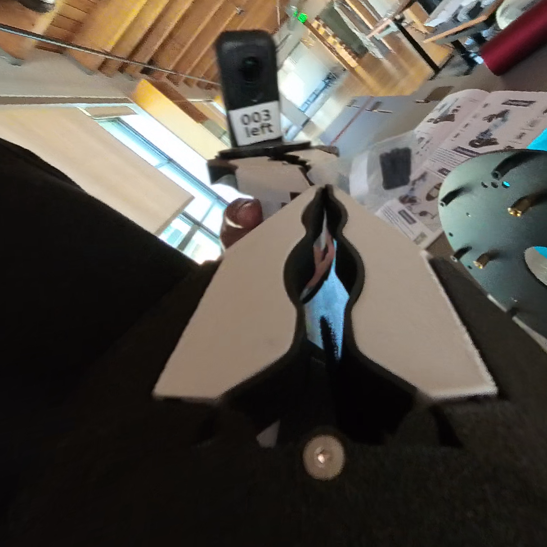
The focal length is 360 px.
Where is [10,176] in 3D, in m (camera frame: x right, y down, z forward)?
(-0.187, -0.074, 0.287)

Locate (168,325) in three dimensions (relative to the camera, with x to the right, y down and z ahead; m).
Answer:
(-0.021, 0.010, 0.083)

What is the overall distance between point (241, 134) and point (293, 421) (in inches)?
9.34

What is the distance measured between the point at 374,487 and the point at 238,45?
0.273m

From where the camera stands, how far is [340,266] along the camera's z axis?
0.349 ft

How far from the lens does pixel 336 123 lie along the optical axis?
437.6cm

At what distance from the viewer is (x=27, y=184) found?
29.1 centimetres

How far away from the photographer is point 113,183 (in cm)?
297.6

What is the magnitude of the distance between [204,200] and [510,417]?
4877 millimetres

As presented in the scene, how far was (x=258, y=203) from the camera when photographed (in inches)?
9.35

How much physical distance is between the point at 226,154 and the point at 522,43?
548 millimetres

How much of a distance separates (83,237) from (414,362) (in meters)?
0.286

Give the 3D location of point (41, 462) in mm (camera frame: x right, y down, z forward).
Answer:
(-109, 88, 210)

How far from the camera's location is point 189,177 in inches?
196.41

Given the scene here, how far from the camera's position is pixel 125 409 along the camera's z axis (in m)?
0.070

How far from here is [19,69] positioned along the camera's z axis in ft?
10.335

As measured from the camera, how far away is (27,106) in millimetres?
2859
